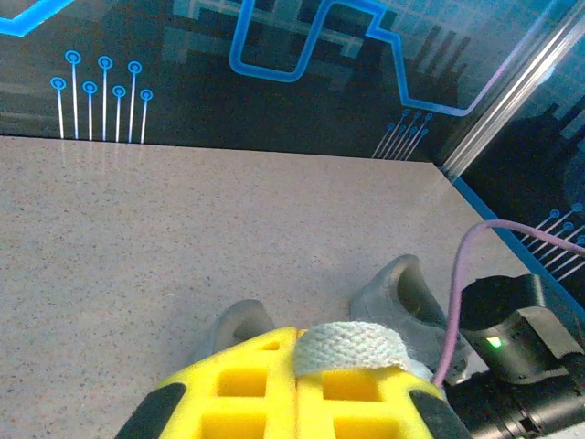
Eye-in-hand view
depth gap the point at 416,122 vs the heels seen at 407,297 ... 36 cm.
depth gap the point at 489,104 vs the point at 274,76 ... 26 cm.
depth gap the point at 579,282 vs the point at 95,177 ... 24 cm.
the point at 151,78 depth estimate ... 51 cm.
range the heels seen at 407,297 to the point at 274,76 ... 40 cm.
viewer distance to the point at 343,251 ... 57 cm.
